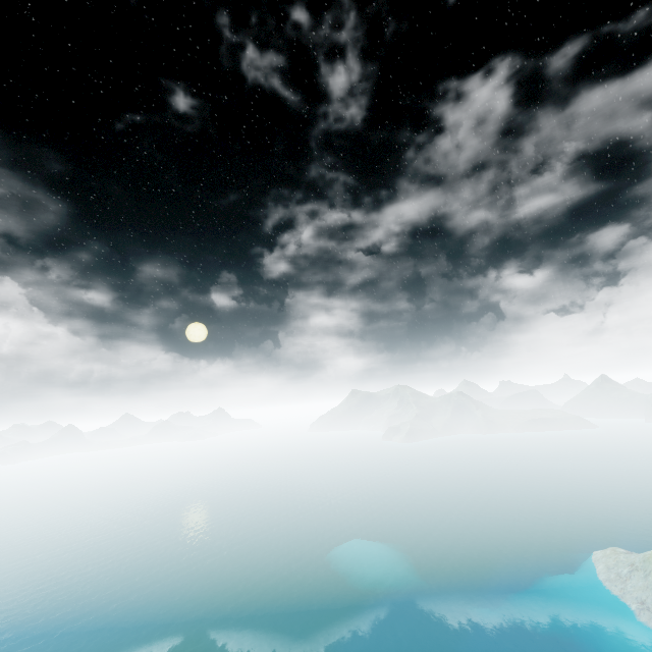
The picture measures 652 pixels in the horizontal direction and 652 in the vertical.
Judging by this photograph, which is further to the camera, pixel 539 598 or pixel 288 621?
pixel 288 621

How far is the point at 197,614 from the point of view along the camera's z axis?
7769 cm

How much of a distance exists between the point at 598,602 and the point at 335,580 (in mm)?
52558

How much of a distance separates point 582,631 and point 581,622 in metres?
1.44

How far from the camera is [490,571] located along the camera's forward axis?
259 feet

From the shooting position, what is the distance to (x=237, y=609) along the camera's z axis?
260ft

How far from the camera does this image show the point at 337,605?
72750 mm

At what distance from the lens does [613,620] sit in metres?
52.8

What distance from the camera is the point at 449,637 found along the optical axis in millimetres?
59781

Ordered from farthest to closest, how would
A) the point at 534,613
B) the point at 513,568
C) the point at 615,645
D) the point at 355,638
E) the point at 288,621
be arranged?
the point at 513,568
the point at 288,621
the point at 355,638
the point at 534,613
the point at 615,645

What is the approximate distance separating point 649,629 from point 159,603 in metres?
96.7

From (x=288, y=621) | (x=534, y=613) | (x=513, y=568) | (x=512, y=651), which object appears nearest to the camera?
(x=512, y=651)

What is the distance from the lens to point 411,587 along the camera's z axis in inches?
2840

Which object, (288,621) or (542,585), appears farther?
(288,621)

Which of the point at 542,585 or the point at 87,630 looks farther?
the point at 87,630

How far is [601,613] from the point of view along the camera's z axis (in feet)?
180

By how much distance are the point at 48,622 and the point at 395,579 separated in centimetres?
8302

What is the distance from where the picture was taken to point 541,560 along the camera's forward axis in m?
79.2

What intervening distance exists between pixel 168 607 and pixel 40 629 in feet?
97.7

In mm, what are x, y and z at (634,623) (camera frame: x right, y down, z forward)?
(47413, 45846, 50156)

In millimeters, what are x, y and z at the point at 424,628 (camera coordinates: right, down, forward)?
(19102, 58692, 63344)

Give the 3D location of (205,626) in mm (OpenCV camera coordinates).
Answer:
(-27727, 68908, 74875)

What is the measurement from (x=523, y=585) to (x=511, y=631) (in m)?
16.0
